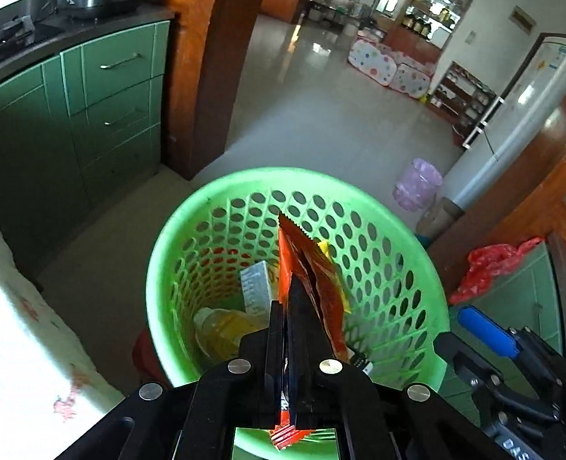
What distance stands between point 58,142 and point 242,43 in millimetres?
757

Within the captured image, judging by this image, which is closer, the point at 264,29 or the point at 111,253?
the point at 111,253

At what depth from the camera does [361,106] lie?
238.1 cm

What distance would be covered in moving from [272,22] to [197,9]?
4081 millimetres

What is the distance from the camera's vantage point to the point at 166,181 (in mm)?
1212

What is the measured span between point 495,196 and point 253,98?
1.680 meters

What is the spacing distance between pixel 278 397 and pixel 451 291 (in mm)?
1027

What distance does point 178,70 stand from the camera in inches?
34.10

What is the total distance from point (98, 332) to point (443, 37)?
5080 mm

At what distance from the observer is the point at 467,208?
138.9 centimetres

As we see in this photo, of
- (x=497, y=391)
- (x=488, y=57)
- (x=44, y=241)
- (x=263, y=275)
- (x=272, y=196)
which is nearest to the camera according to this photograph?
(x=497, y=391)

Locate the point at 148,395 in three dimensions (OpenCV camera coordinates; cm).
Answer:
(-3.7, 4.5, 6.1)

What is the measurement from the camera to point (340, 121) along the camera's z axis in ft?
6.725

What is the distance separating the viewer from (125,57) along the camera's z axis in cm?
64.9

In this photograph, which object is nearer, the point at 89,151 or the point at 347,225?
the point at 347,225

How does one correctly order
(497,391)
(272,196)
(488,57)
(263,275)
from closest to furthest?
(497,391) → (272,196) → (263,275) → (488,57)

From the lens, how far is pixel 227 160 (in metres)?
1.408

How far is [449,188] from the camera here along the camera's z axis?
62.15 inches

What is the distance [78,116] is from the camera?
0.635m

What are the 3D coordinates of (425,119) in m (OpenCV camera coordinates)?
(1.670, -1.304, 2.853)

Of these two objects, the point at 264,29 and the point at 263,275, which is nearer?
the point at 263,275

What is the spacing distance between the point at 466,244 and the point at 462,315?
0.813m

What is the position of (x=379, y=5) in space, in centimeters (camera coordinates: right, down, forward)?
(162.4, -384.6, 349.6)
